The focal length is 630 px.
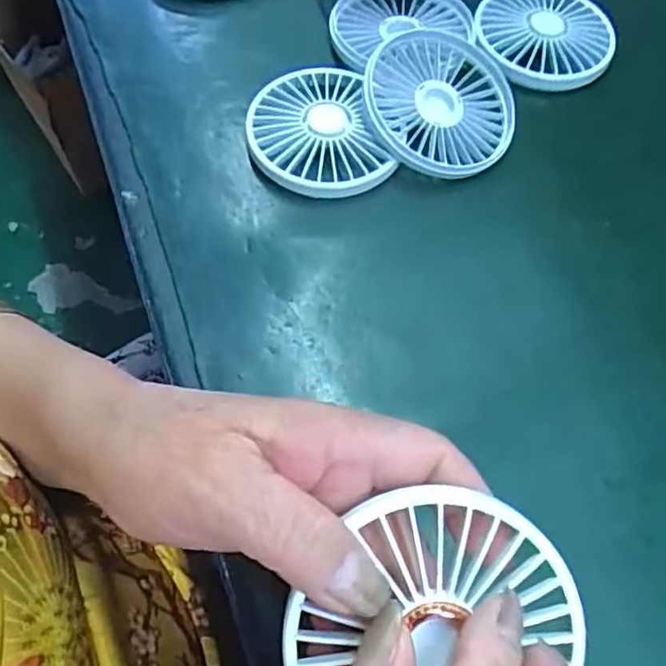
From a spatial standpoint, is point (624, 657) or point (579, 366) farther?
point (579, 366)

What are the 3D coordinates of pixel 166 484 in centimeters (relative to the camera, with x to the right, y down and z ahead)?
(-4.4, 4.0, 16.9)

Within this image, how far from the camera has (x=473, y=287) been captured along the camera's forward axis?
0.32 metres

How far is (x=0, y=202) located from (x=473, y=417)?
1.14m

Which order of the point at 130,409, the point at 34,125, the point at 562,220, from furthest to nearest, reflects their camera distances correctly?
the point at 34,125 → the point at 562,220 → the point at 130,409

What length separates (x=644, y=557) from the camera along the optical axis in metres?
0.27

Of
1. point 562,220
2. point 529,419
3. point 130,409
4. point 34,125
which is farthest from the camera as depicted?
point 34,125

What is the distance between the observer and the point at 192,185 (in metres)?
0.34

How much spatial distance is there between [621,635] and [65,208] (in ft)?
3.64

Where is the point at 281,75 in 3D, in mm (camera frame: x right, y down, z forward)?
(-30, -151, 373)

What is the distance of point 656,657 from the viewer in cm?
25.3

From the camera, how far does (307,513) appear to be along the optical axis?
0.551 ft

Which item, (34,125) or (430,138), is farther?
(34,125)

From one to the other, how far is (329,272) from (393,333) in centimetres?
4.5

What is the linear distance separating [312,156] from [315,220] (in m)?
0.04

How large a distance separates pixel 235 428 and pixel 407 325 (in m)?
0.15

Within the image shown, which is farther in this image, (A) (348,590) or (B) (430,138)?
(B) (430,138)

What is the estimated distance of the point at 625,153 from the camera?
37.5 cm

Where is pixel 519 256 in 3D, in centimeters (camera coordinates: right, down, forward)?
(9.7, -4.0, 32.6)

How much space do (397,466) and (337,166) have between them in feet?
0.73

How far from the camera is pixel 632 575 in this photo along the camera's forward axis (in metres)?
0.26

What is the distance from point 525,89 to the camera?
0.40 metres

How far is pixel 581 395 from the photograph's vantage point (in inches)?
11.67
